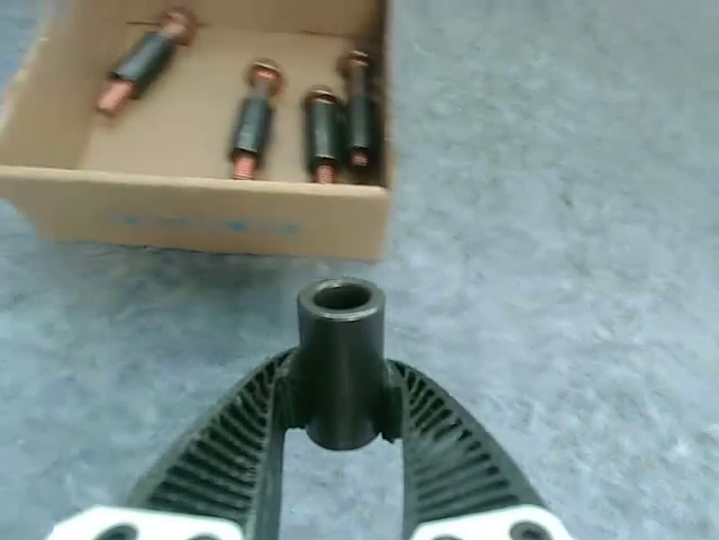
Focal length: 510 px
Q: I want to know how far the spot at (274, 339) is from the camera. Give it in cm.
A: 21.7
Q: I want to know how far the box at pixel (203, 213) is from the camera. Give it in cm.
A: 20.3
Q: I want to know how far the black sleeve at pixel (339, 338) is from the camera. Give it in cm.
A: 10.3
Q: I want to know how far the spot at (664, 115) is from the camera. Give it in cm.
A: 28.5
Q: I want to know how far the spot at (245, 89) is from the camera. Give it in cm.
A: 27.7
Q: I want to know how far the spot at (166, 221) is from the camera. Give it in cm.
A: 20.9
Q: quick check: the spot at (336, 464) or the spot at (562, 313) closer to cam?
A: spot at (336, 464)
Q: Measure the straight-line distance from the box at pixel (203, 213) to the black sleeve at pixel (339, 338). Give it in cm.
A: 12.2
